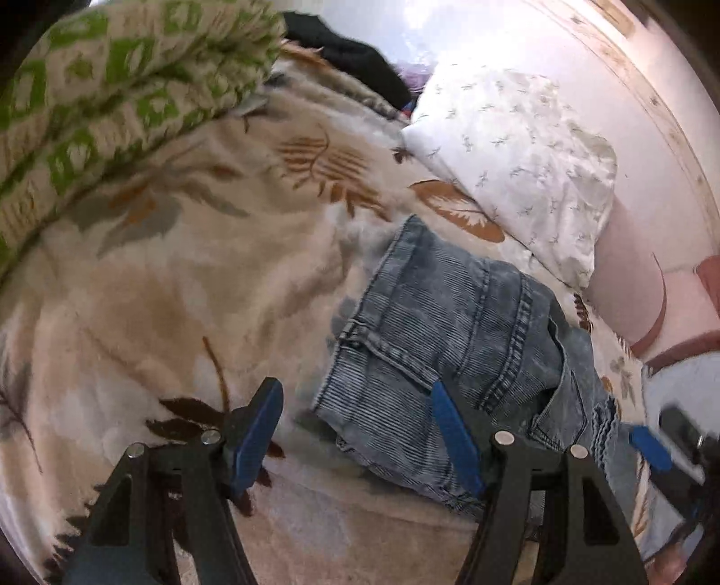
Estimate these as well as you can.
<question>How much farther from the viewer is the white patterned pillow at (517, 166) than point (479, 326)?</question>
<answer>About 14 cm</answer>
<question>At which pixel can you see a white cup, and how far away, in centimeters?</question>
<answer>No white cup in view</answer>
<question>Can the camera see the bed right now?</question>
<answer>Yes</answer>
<question>Do you have the folded denim pants in sight?</question>
<answer>Yes</answer>
<question>What's the length of the vector from point (340, 389) to point (164, 349)?</question>
<answer>About 8 cm</answer>
